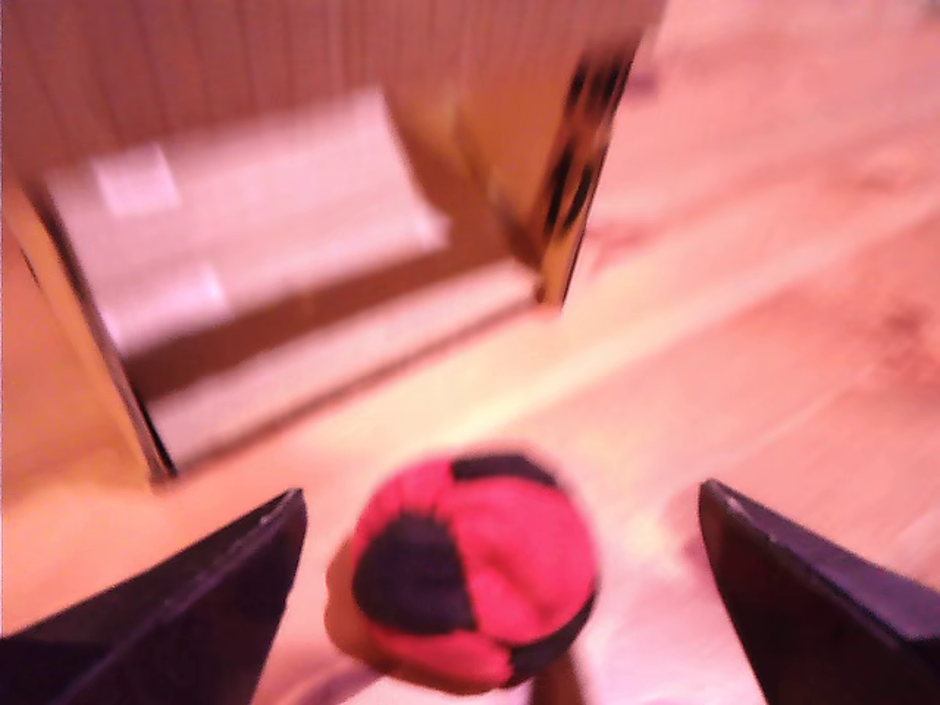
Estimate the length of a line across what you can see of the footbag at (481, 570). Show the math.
Physical span ~ 5.7 cm
Endpoints: (353, 578), (597, 564)
Apparent span = sqrt((597 - 353)**2 + (578 - 564)**2) = 244 px
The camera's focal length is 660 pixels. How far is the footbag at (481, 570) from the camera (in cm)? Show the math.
Depth = focal length * physical span / apparent span = 660 * 5.7 / 244 = 15.4 cm
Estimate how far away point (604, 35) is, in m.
0.170
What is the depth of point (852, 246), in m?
0.300
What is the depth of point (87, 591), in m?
0.168
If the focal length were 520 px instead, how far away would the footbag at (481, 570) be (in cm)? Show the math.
Depth = focal length * physical span / apparent span = 520 * 5.7 / 244 = 12.1 cm
